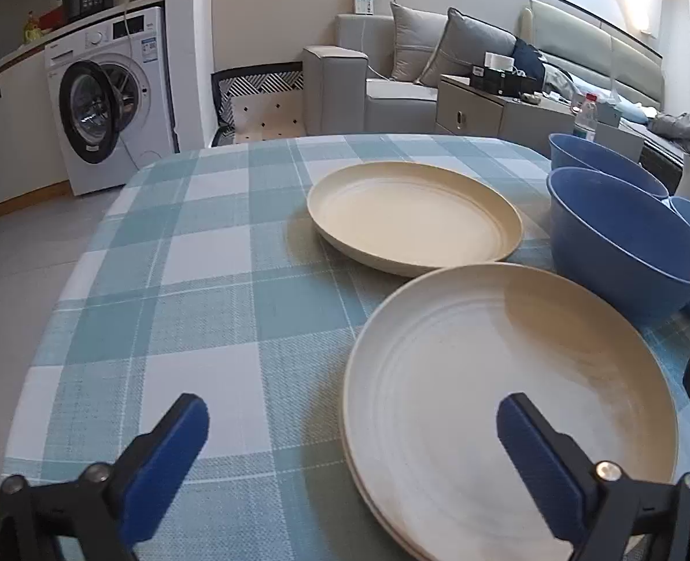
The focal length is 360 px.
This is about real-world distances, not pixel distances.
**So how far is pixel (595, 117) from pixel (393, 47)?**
Roughly 1.33 m

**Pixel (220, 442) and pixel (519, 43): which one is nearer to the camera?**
Pixel (220, 442)

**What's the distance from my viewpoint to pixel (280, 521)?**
Roughly 0.13 m

